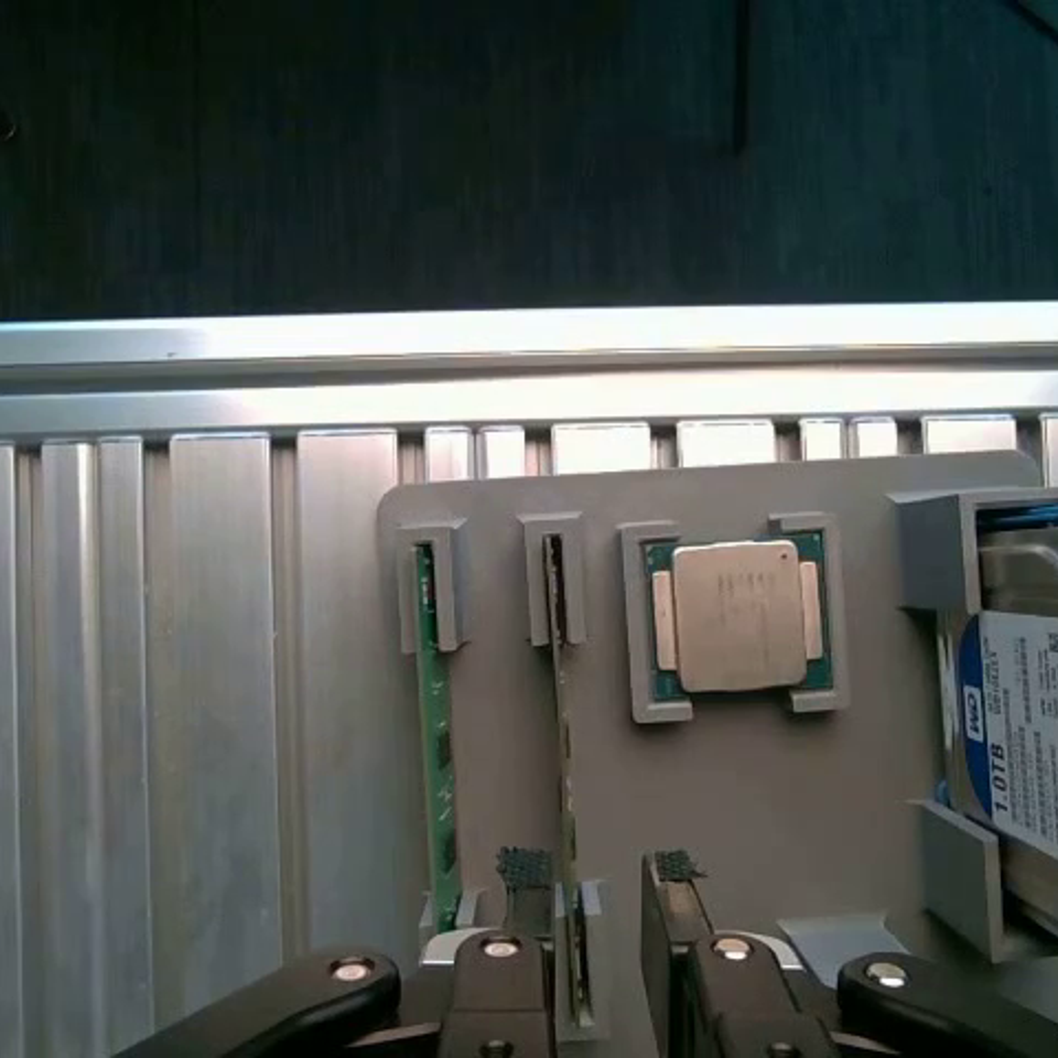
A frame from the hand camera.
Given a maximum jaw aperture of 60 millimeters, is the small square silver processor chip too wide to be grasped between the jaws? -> No.
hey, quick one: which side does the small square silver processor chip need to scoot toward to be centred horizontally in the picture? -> left
